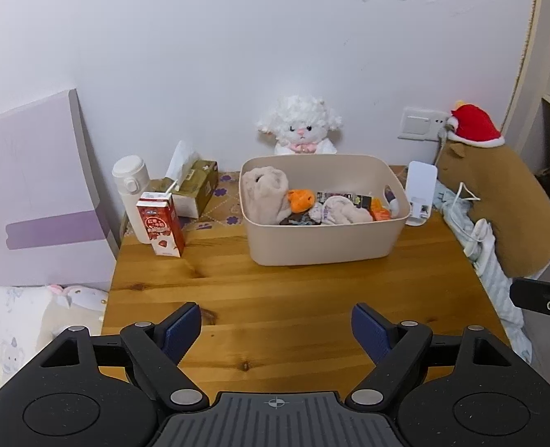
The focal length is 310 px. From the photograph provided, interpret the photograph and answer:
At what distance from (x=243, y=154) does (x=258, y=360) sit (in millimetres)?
501

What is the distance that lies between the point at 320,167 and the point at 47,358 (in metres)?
0.627

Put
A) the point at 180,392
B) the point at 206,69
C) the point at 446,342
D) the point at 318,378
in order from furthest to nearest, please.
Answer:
the point at 206,69 > the point at 318,378 > the point at 446,342 > the point at 180,392

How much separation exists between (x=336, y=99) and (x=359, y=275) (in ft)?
1.380

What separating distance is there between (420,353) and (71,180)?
79.0 centimetres

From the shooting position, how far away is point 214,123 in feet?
2.273

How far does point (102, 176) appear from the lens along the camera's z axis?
0.725 metres

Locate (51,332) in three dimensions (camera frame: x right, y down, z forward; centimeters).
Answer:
(-63.3, 29.7, 65.1)

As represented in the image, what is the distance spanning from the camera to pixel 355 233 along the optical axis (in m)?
0.505

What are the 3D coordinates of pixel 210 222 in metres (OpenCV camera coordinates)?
(-0.139, -0.003, 0.660)

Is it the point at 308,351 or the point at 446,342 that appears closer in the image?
the point at 446,342

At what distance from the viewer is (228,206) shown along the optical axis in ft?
2.290

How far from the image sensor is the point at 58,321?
67.7 centimetres

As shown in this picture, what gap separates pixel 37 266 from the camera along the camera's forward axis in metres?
0.749

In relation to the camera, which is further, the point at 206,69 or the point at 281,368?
the point at 206,69

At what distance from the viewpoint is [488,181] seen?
2.104 ft

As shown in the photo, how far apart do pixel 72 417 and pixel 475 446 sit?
85 mm

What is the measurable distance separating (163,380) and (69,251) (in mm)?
884

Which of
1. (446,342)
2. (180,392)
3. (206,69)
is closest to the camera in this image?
(180,392)

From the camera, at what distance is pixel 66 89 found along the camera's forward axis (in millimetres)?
552

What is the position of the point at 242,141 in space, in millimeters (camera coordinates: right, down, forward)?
(-81, -201, 736)

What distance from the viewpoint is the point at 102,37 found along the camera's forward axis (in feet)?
1.637

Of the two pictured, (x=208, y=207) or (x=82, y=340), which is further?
(x=208, y=207)
